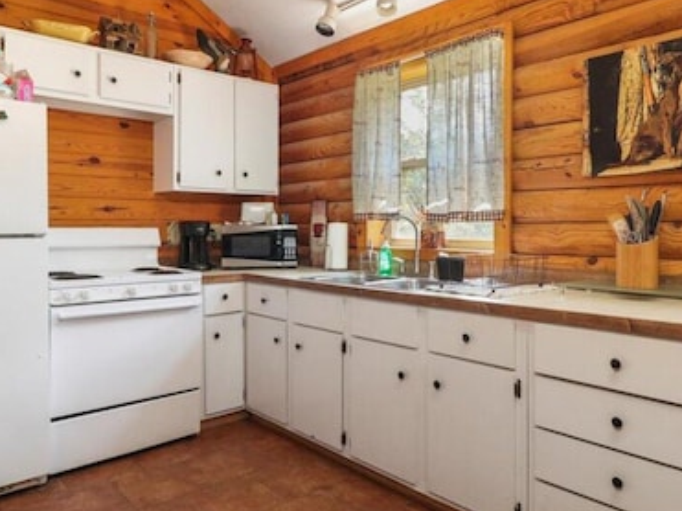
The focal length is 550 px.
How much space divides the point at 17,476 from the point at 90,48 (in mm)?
2165

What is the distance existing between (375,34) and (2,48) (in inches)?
78.1

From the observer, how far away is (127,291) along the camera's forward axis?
9.01ft

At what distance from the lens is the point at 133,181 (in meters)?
3.50

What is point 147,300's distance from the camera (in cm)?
282

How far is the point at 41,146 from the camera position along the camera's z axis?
2432 millimetres

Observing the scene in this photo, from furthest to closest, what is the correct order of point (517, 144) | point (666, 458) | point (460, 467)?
point (517, 144)
point (460, 467)
point (666, 458)

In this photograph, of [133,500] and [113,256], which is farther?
[113,256]

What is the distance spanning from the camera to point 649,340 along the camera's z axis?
160 cm

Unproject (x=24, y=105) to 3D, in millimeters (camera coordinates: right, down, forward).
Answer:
(-1370, -651, 2401)

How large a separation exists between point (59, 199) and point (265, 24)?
67.3 inches

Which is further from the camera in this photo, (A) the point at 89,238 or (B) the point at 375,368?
(A) the point at 89,238

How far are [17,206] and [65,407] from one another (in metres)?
0.94

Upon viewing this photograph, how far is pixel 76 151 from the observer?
3.27 metres

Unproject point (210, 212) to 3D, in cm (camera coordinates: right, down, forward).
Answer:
(-91, -30, 385)

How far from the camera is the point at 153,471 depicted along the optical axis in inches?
105

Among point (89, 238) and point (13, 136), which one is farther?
point (89, 238)

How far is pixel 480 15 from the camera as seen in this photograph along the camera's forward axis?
2726 millimetres

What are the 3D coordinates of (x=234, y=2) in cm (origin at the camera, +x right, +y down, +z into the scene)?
(-69, -165, 358)

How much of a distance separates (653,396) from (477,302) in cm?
63

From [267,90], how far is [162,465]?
2.43 m

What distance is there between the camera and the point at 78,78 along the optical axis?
298 cm

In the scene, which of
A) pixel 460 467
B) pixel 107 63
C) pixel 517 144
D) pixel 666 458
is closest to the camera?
pixel 666 458
